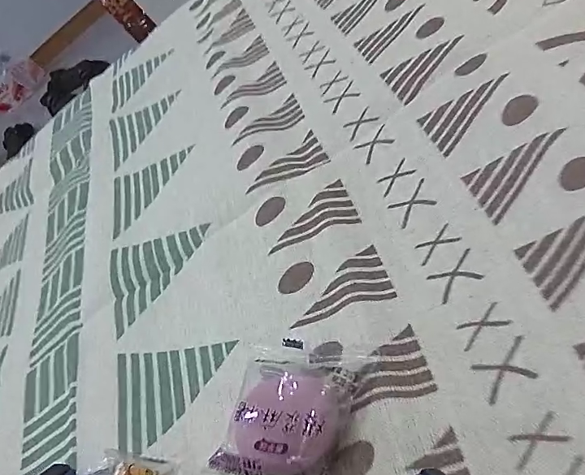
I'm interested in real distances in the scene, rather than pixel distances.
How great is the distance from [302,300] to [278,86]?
15.8 cm

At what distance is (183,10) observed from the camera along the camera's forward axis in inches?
20.96

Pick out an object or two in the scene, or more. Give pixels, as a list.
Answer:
- clear printed wrapper (285, 421)

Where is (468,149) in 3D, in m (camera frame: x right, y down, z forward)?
(0.072, -0.037, 0.239)

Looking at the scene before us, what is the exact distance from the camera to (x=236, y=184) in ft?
1.036

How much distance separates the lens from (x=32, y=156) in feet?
1.805

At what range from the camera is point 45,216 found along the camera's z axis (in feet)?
1.494

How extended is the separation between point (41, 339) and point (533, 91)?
0.305 meters

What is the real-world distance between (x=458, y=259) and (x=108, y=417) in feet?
0.570

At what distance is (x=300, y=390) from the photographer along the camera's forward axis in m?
0.193

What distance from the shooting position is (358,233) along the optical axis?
0.816ft

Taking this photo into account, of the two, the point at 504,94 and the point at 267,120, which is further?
the point at 267,120

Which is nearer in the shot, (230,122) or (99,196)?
(230,122)

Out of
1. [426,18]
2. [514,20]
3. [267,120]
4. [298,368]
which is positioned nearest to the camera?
[298,368]

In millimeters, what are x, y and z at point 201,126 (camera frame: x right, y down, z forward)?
(-57, -71, 378)

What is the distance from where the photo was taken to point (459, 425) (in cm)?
17.3

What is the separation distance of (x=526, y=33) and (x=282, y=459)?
0.212m

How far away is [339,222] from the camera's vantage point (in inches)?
10.22
